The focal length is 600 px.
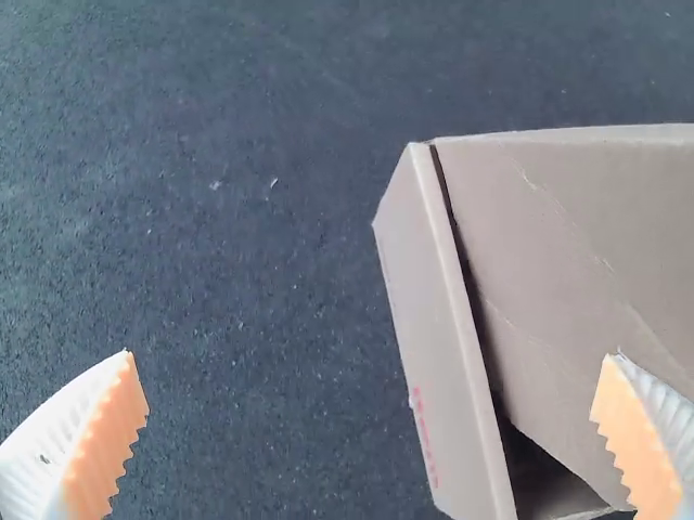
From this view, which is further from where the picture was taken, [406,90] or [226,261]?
[406,90]

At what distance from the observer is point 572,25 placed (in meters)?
0.31

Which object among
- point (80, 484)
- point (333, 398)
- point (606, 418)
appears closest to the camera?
point (80, 484)

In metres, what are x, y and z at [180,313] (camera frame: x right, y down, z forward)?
(-0.081, 0.018, 0.240)

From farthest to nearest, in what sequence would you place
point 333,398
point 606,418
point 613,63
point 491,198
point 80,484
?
1. point 613,63
2. point 333,398
3. point 491,198
4. point 606,418
5. point 80,484

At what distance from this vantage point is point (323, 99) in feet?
0.90

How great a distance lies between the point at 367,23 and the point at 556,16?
116 millimetres

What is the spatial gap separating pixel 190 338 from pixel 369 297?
7.8cm

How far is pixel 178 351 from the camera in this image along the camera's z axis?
0.775 ft

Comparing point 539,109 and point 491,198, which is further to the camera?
point 539,109

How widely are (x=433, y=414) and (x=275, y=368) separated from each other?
7.0cm

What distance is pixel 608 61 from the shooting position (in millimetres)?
308

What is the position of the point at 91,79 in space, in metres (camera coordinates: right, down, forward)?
(-0.144, -0.098, 0.259)

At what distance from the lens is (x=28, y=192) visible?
24.0cm

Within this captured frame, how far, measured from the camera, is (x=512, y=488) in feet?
0.54

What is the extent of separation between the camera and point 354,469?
0.24 meters

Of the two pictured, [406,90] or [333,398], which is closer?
[333,398]

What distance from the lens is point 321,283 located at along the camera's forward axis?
252mm

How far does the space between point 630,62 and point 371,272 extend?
8.24 inches

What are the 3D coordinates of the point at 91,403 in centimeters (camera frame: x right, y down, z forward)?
(-5.5, 2.6, 10.1)

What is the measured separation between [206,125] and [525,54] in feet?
0.56

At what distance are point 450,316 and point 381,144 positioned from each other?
127 millimetres

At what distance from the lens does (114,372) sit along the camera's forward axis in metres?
0.11
